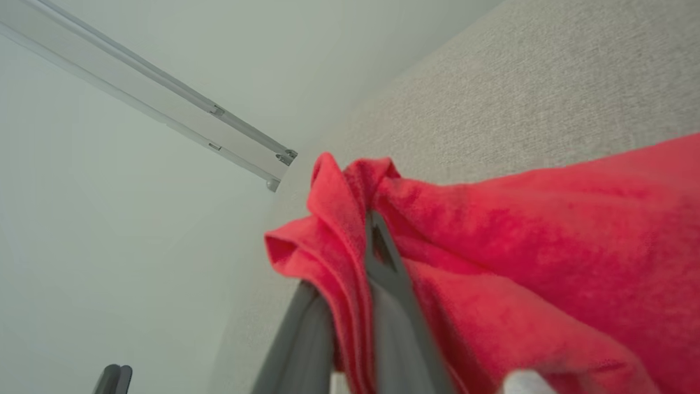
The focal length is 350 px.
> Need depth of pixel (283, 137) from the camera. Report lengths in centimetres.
I'd estimate 105.4 centimetres.
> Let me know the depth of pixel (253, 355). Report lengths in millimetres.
Estimated at 385 millimetres.
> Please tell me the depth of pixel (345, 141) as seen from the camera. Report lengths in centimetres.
Its depth is about 46.5 centimetres.
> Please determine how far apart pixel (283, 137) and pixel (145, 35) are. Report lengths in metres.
About 0.438 metres.
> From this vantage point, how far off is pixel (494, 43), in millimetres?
Maybe 310 millimetres.
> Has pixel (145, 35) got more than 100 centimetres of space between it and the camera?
no
